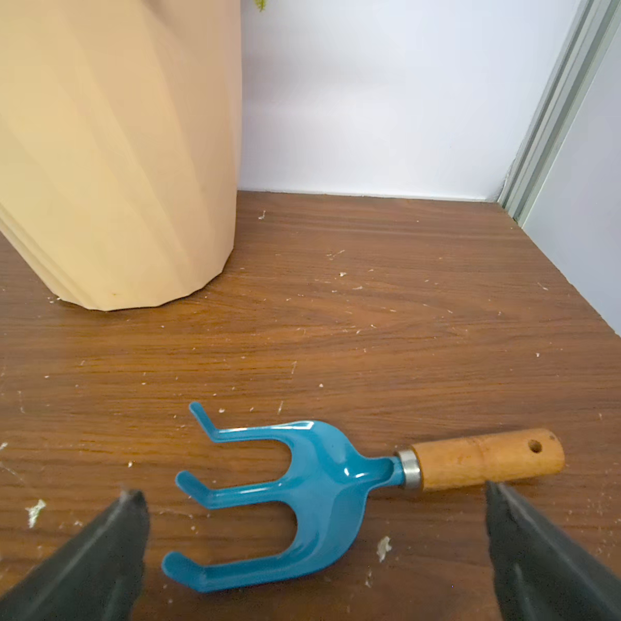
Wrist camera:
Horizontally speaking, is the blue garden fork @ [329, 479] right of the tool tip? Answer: yes
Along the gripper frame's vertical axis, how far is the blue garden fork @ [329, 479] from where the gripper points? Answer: down: 6.4 centimeters
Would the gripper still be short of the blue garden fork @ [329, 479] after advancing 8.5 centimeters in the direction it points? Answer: no
